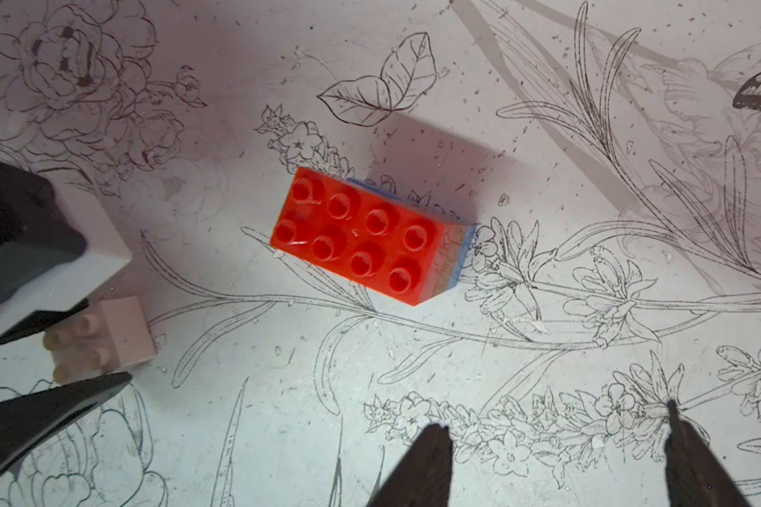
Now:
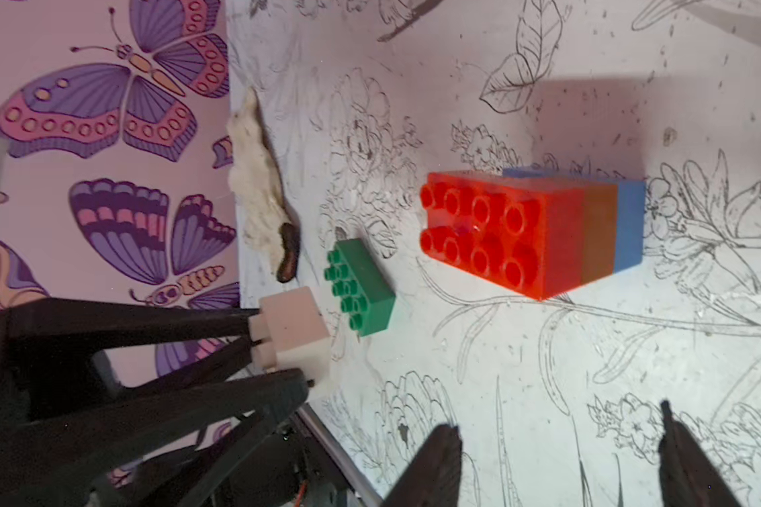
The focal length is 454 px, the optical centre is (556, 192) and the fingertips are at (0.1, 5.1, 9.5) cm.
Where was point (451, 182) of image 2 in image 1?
[333, 185]
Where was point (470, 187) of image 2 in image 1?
[359, 196]
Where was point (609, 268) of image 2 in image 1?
[444, 287]
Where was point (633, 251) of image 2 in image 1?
[454, 277]
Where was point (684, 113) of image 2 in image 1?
[518, 187]
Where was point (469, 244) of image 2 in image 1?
[342, 246]
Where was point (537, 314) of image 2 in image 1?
[327, 318]
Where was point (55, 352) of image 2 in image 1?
out of view
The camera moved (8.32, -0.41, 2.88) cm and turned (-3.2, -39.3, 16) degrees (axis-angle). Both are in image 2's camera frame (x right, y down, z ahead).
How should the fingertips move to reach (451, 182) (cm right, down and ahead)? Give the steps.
Same point in image 1: (333, 185)
Lens distortion: small
With the camera's turn undone = (333, 185) rotated by (3.2, 39.3, -16) degrees = (661, 175)
Disparity in x = 661 - 451 = 210 px
Pixels from centre = 661 - 556 = 105 px
Depth = (focal length * move right - pixels from centre * move ahead) / disparity = (454 * 8.32 - 105 * 2.88) / 210 = (3777.28 - 302.4) / 210 = 3474.88 / 210 = 16.5 cm
Right of the camera = (x - centre x) * depth / focal length = (451 - 556) * 16.5 / 454 = -3.8 cm
Down from the camera = (y - centre y) * depth / focal length = (182 - 192) * 16.5 / 454 = -0.4 cm
Offset = (right, down, depth) - fingertips = (-3.8, -0.4, 16.5) - (0.1, 5.1, 9.5) = (-3.9, -5.5, 7.0) cm
If I closed now, would that point be between the fingertips? no
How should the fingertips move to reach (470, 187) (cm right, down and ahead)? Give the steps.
Same point in image 1: (359, 196)
Lens distortion: small
With the camera's turn undone = (359, 196) rotated by (3.2, 39.3, -16) degrees = (686, 178)
Disparity in x = 686 - 470 = 216 px
Pixels from centre = 686 - 556 = 130 px
Depth = (focal length * move right - pixels from centre * move ahead) / disparity = (454 * 8.32 - 130 * 2.88) / 216 = (3777.28 - 374.4) / 216 = 3402.88 / 216 = 15.8 cm
Right of the camera = (x - centre x) * depth / focal length = (470 - 556) * 15.8 / 454 = -3.0 cm
Down from the camera = (y - centre y) * depth / focal length = (187 - 192) * 15.8 / 454 = -0.2 cm
Offset = (right, down, depth) - fingertips = (-3.0, -0.2, 15.8) - (0.1, 5.1, 9.5) = (-3.1, -5.3, 6.3) cm
If I closed now, would that point be between the fingertips? no
